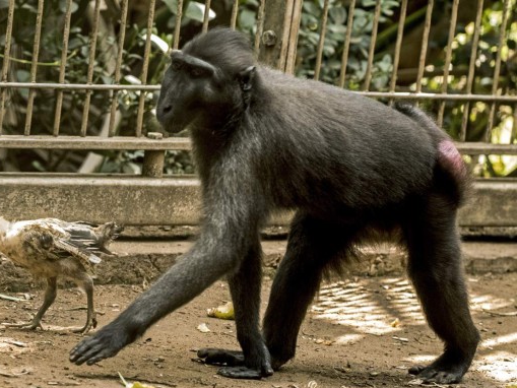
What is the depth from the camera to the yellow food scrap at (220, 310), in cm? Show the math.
Edges: (206, 310), (234, 310)
Real size parallel to the image plane ≈ 17.7 cm
Size in the image = 234 - 206 = 28 px
Focal length ≈ 2290 px
Distance = focal length * real size / size in the image = 2290 * 17.7 / 28 = 1447.6 cm
